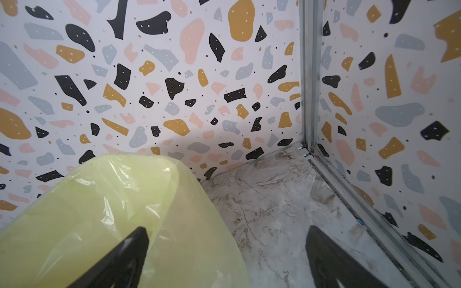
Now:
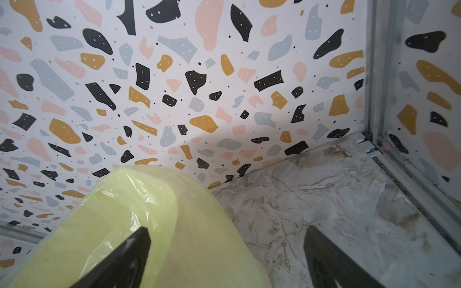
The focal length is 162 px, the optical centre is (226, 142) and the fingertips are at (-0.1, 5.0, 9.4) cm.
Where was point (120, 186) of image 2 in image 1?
[97, 175]
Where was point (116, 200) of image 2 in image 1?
[91, 189]
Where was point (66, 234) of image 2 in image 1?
[30, 224]
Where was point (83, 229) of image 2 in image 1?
[51, 219]
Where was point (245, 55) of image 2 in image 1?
[218, 72]
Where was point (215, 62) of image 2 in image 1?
[193, 73]
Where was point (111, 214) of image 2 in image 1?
[84, 204]
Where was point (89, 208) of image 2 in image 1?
[59, 196]
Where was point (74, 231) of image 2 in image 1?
[41, 221]
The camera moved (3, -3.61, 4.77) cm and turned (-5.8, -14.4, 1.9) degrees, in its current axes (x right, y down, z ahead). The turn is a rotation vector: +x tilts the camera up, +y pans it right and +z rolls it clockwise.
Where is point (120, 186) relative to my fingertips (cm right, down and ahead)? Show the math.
Same point in image 1: (97, 175)
Lens distortion: small
Without the rotation = (97, 175) rotated by (5.8, 14.4, -1.9) degrees = (155, 158)
Parallax in x = 155 - 120 = 35 px
Pixels from centre = 155 - 226 = -71 px
Depth = (focal length * move right - pixels from centre * move ahead) / parallax = (162 * 3 - (-71) * 4.77) / 35 = (486 - (-338.67)) / 35 = 824.67 / 35 = 23.6 cm
Right of the camera ~ -15.5 cm
Down from the camera ~ 6.0 cm
Offset = (right, down, depth) - fingertips = (-15.5, 6.0, 23.6) - (-0.1, 5.0, 9.4) = (-15.4, 1.0, 14.2) cm
Would closing now pinch that exact spot? no
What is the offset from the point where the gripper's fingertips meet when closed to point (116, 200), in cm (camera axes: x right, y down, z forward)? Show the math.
Same point in image 1: (91, 189)
Lens distortion: small
Without the rotation = (91, 189) rotated by (5.8, 14.4, -1.9) degrees = (152, 169)
Parallax in x = 152 - 116 = 36 px
Pixels from centre = 152 - 226 = -74 px
Depth = (focal length * move right - pixels from centre * move ahead) / parallax = (162 * 3 - (-74) * 4.77) / 36 = (486 - (-352.98)) / 36 = 838.98 / 36 = 23.3 cm
Right of the camera ~ -15.9 cm
Down from the camera ~ 7.8 cm
Offset = (right, down, depth) - fingertips = (-15.9, 7.8, 23.3) - (-0.1, 5.0, 9.4) = (-15.8, 2.8, 13.9) cm
Would closing now pinch that exact spot? no
